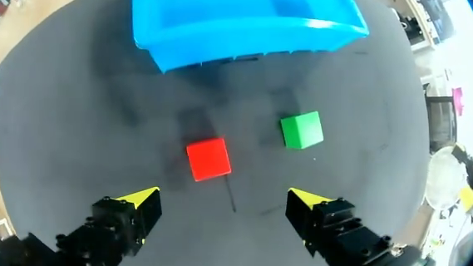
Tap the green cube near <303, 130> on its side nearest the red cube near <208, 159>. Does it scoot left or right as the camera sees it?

Right

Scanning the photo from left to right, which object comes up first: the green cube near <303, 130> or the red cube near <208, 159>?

The red cube

